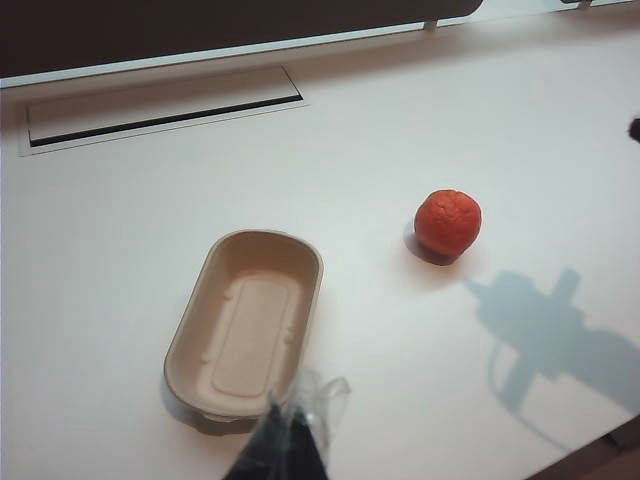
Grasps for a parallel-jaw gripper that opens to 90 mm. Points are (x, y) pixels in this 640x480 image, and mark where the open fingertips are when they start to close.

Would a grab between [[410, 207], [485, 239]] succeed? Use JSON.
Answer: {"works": true}

